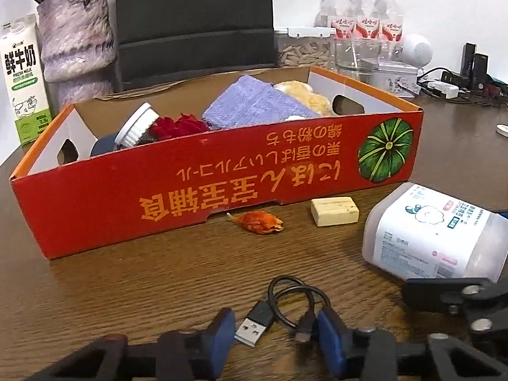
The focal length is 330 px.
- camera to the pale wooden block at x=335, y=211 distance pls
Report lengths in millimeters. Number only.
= 237
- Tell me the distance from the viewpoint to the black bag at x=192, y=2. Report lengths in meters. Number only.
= 0.421
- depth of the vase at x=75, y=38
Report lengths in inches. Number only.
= 14.9
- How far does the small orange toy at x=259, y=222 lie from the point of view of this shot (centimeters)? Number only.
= 23.0
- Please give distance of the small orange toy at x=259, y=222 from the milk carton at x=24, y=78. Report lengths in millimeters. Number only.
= 522
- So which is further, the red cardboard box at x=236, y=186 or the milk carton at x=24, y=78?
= milk carton
